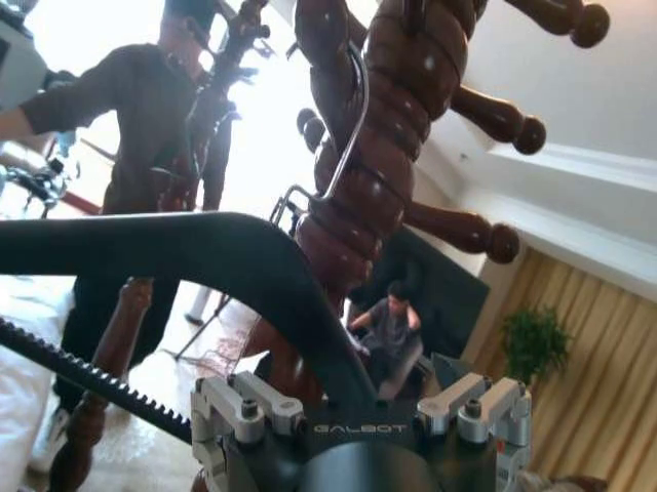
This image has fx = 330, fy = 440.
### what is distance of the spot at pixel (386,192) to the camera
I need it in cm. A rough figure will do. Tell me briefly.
28 centimetres, roughly.

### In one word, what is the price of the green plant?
Unknown

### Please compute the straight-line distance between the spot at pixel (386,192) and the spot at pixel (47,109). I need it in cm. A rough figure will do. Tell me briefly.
Best guess: 141 centimetres.

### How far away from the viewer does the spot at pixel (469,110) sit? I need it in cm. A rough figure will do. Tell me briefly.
Its depth is about 33 centimetres.

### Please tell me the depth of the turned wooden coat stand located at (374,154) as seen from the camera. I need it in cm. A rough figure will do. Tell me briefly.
Approximately 28 centimetres.

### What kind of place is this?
A bright indoor room

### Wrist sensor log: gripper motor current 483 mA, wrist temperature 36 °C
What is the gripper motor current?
483 mA

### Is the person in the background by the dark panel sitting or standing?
The person is sitting.

